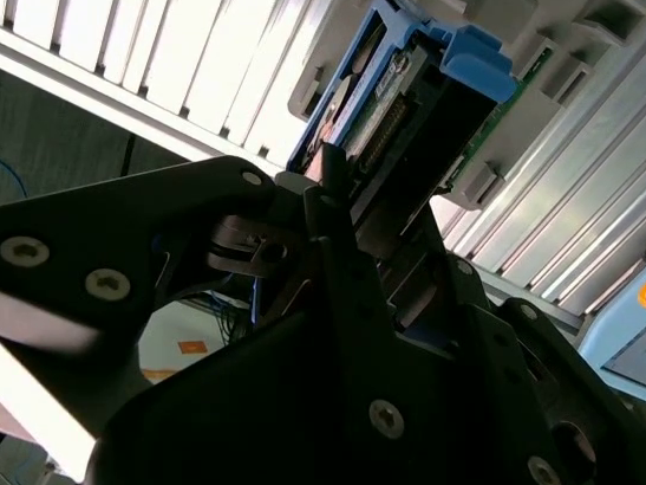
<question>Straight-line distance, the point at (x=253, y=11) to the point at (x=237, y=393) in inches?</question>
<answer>15 inches</answer>
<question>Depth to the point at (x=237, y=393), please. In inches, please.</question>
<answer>3 inches</answer>
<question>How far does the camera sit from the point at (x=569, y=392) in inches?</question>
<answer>4 inches</answer>
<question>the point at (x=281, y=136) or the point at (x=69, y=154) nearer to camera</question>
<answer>The point at (x=281, y=136)</answer>
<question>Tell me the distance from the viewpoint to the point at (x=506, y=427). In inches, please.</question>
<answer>3 inches</answer>
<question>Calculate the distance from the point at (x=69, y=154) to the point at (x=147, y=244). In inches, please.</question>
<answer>58 inches</answer>
